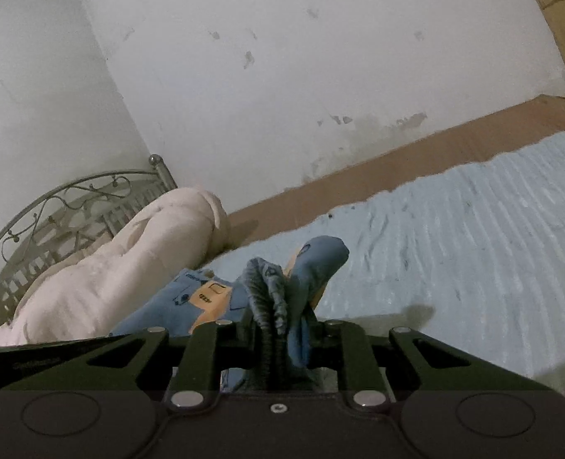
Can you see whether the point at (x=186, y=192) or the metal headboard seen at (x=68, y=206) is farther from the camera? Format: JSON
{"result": "metal headboard seen at (x=68, y=206)"}
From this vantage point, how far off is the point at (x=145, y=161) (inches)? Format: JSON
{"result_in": 73.5}
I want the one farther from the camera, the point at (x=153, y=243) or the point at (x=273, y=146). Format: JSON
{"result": "point at (x=273, y=146)"}
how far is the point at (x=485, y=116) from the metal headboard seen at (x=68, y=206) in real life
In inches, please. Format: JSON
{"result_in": 79.9}
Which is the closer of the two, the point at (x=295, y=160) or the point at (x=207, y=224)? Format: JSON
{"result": "point at (x=207, y=224)"}
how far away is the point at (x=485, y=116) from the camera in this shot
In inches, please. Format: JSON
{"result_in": 39.6}
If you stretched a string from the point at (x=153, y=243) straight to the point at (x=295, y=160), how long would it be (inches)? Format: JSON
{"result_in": 37.5}
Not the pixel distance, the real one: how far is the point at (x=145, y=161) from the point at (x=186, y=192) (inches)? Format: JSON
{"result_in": 42.0}
